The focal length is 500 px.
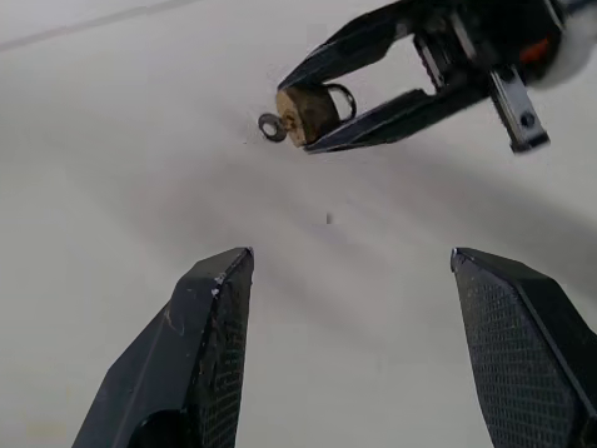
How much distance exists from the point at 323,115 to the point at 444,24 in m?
0.061

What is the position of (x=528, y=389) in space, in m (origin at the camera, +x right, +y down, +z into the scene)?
(0.032, 0.023, 0.068)

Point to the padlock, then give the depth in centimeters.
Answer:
[307,114], 20.1 centimeters

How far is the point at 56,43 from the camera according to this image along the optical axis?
0.273 m

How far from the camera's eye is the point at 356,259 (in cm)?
22.7

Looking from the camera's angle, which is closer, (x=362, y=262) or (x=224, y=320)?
(x=224, y=320)

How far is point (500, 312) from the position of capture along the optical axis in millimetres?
78

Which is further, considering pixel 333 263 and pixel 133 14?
pixel 133 14

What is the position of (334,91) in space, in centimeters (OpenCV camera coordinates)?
(1.7, -6.1, 22.8)

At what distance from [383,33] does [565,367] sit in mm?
168

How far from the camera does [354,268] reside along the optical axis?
0.733ft

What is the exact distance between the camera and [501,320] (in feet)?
0.255

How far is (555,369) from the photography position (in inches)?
2.44

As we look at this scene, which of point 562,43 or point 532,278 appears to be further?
point 562,43

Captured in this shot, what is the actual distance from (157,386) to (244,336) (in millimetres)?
27

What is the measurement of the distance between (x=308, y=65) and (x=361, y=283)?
96mm

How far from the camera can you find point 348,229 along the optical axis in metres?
0.238

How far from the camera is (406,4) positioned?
0.198 metres
